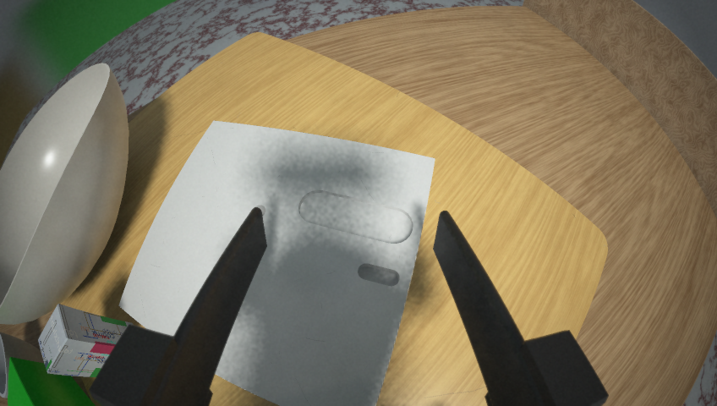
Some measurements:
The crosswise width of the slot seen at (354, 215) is 21 millimetres.
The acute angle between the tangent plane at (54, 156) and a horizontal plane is 53 degrees.
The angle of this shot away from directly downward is 28 degrees.
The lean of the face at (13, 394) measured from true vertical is 90 degrees.
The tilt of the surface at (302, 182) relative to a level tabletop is 0 degrees.
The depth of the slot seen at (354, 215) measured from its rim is 3 millimetres.
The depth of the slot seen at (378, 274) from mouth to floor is 7 millimetres.
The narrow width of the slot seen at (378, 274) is 9 millimetres.
